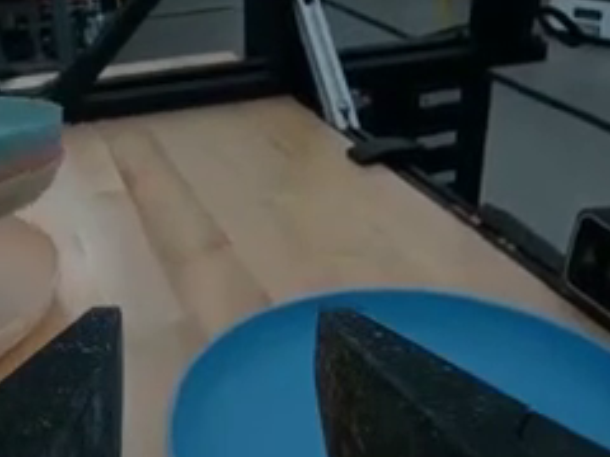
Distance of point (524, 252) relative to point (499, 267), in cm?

Around 2.8 centimetres.

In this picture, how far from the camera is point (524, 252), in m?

Its depth is about 0.528 metres.

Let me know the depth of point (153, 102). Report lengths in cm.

I'd say 76.1 centimetres.

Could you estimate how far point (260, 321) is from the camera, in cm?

About 39.6 centimetres.

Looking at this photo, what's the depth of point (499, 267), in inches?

Around 20.0 inches.

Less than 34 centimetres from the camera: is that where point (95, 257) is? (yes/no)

No.

